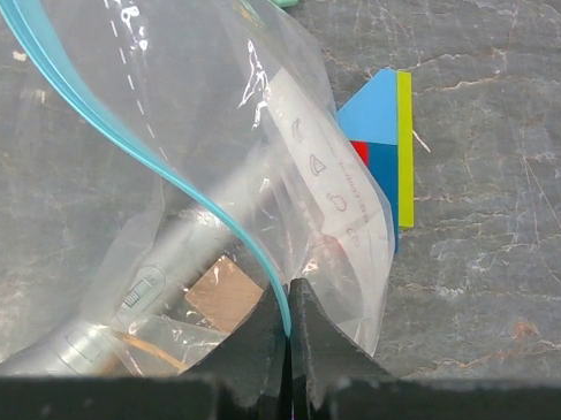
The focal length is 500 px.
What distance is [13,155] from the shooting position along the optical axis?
0.910 feet

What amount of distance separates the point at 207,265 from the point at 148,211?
1.84 inches

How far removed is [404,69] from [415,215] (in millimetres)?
102

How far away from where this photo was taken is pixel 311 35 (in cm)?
33.0

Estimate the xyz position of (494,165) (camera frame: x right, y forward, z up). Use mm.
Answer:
(149, 343, 31)

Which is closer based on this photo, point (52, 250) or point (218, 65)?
point (52, 250)

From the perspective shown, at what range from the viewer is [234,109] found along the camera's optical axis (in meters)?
0.31

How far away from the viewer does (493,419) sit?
3.1 centimetres

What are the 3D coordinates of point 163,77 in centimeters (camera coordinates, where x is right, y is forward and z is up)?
(-7.2, 31.4, 8.2)

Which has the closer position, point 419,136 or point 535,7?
point 419,136

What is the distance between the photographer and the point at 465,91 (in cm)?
34.9

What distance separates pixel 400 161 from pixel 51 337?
0.694 ft

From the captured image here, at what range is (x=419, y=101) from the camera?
0.34 m

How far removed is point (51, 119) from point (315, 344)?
249mm

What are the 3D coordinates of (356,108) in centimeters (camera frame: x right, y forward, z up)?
(4.5, 29.3, 5.9)

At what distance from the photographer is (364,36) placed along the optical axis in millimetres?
340

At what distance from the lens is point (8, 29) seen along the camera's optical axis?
0.954ft

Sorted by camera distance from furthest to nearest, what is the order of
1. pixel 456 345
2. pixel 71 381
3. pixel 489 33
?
pixel 489 33
pixel 456 345
pixel 71 381

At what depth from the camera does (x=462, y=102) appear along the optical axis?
347mm

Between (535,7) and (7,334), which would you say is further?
(535,7)

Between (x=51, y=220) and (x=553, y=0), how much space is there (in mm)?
391

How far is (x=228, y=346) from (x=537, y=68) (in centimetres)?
36.5

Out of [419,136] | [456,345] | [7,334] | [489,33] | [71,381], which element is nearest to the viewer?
[71,381]
